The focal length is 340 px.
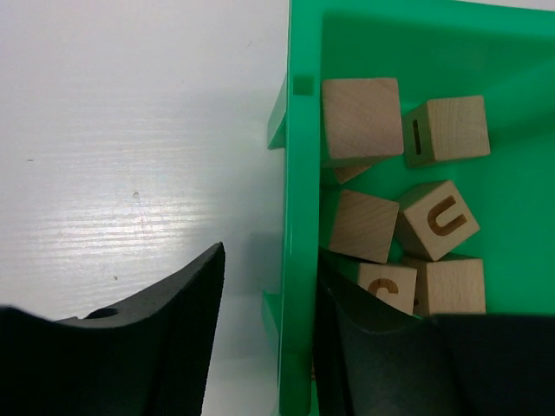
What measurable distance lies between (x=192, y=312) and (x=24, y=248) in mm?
129

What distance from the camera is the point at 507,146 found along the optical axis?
0.16 metres

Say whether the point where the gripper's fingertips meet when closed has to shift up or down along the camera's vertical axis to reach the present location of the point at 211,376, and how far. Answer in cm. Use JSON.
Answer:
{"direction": "down", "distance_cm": 7.1}

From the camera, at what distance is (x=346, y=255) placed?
16.8cm

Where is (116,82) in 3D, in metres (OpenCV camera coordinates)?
(-0.084, -0.067, 0.177)

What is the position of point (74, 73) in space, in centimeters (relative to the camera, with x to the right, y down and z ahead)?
(-10.5, -7.1, 17.4)

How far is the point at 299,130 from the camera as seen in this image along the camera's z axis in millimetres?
107

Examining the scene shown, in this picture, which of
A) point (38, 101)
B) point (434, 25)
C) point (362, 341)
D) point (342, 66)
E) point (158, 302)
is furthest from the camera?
point (38, 101)

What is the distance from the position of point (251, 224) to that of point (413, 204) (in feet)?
0.27

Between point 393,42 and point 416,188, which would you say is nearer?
point 393,42

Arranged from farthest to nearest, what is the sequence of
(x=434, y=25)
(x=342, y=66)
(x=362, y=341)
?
1. (x=342, y=66)
2. (x=434, y=25)
3. (x=362, y=341)

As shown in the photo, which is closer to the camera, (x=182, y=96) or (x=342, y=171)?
(x=342, y=171)

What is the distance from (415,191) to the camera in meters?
0.18

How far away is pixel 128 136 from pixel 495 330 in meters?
0.18

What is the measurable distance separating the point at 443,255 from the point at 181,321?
0.472 feet

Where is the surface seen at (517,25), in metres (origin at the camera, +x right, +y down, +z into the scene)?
(0.088, -0.068, 0.123)

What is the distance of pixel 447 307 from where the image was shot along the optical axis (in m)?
0.16

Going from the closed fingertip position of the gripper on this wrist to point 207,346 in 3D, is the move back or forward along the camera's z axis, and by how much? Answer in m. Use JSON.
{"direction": "back", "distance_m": 0.037}

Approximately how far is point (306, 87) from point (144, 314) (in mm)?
81

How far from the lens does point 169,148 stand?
0.588ft

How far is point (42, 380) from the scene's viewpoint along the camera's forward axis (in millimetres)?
40

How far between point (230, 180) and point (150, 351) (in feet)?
0.42

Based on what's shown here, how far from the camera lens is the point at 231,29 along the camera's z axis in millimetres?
185

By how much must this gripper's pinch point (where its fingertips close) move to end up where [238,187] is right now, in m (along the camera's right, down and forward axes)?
(-0.015, -0.030, 0.034)

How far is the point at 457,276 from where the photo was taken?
0.16 metres

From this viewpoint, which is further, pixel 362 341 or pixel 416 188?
pixel 416 188

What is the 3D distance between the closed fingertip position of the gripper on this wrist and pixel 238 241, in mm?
36
